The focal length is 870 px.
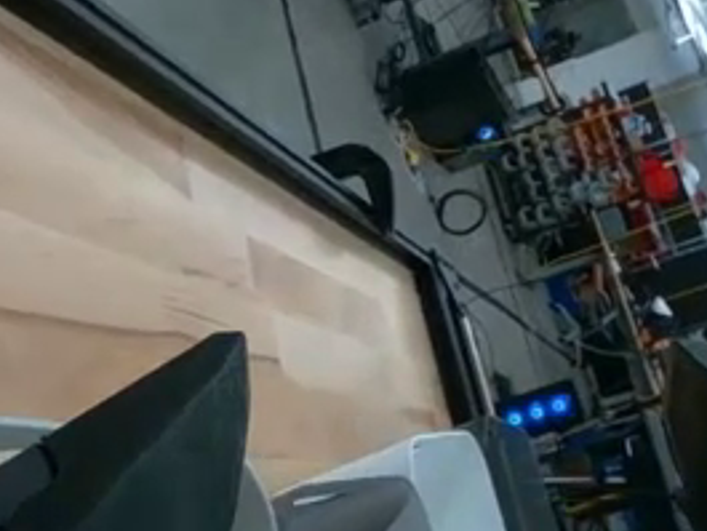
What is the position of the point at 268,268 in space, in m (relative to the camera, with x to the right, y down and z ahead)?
(-0.050, 0.001, 0.516)

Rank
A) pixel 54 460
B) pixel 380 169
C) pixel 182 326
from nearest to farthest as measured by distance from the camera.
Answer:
pixel 54 460 < pixel 182 326 < pixel 380 169

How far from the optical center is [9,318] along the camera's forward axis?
30.0cm

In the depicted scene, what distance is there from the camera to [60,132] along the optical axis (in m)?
0.361

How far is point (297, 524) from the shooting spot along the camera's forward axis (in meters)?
0.338

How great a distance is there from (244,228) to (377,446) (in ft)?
0.606

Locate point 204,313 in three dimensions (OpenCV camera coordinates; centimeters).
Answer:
(-7.3, 2.3, 43.0)

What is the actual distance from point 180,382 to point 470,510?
432 millimetres

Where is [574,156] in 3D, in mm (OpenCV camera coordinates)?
(1004, -497, 3868)

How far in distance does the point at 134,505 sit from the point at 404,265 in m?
0.725

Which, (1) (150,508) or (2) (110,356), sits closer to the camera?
(1) (150,508)

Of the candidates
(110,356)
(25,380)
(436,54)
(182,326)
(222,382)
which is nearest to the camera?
(222,382)

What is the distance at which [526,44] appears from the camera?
3709 millimetres

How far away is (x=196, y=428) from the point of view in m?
0.087

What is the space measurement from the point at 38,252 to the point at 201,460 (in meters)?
0.259

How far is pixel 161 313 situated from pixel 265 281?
0.118 metres

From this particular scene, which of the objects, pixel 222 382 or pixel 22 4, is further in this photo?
pixel 22 4

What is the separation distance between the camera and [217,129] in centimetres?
50.0

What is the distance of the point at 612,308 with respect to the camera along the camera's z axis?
3.865m

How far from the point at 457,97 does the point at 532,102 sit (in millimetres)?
422

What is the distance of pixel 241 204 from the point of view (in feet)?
1.675

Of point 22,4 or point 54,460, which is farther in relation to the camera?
point 22,4

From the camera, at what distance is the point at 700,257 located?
12.542 feet
